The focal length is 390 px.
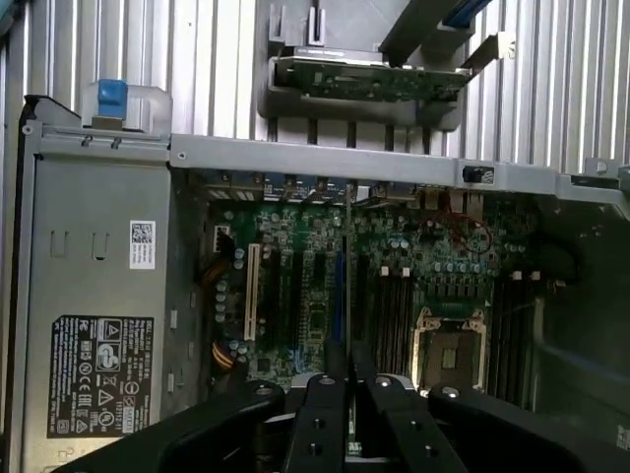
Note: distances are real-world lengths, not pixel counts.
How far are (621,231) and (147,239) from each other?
0.351 m

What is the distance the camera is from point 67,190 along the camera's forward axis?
199 mm

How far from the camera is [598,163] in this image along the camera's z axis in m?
0.256

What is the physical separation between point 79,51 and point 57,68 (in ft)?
0.081

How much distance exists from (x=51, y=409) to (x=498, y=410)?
21.6 cm

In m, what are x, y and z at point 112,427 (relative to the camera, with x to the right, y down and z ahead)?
(-0.108, 0.100, 0.206)

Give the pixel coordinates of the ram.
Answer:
(346, 267)

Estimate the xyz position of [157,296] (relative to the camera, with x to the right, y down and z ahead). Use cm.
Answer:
(-8.4, 3.0, 20.9)

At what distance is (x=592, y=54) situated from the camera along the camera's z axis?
0.429m

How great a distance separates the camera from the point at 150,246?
0.207m

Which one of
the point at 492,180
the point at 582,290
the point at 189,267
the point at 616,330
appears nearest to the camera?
the point at 492,180

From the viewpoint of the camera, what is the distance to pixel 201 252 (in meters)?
0.327

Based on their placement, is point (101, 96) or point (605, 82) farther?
point (605, 82)

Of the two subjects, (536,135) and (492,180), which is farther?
(536,135)

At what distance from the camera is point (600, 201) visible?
25.8 cm

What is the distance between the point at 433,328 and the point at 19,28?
47.5cm

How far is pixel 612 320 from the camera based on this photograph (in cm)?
31.8

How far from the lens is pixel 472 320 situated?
39.3 cm
